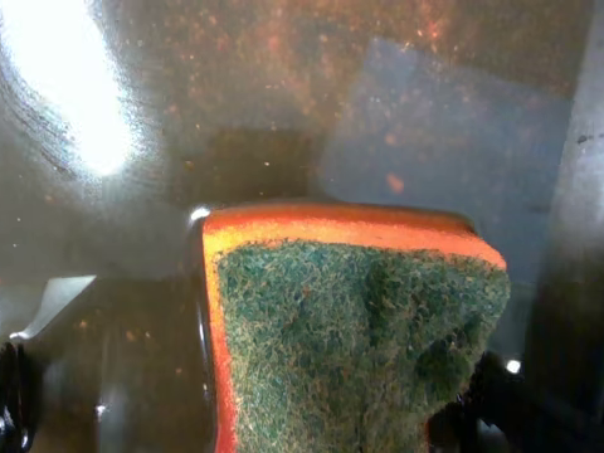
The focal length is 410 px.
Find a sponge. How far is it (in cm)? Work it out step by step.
Pixel: (359, 291)
Opposite edges: (210, 328), (492, 328)
Apparent span = 492 - 210 = 282 px
Physical span ≈ 5.2 cm
Distance = focal length · physical span / apparent span = 410 · 5.2 / 282 = 7.6 cm
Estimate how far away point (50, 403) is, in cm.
10.0
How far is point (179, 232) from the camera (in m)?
0.095
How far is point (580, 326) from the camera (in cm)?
9.9
